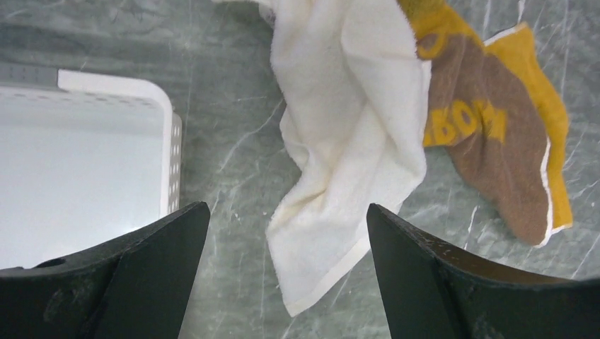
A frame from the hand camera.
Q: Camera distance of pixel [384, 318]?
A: 328 millimetres
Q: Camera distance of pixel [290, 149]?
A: 280 millimetres
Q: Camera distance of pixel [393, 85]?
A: 229 millimetres
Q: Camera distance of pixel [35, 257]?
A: 259 millimetres
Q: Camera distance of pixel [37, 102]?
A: 242 millimetres
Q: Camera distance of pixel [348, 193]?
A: 260 millimetres
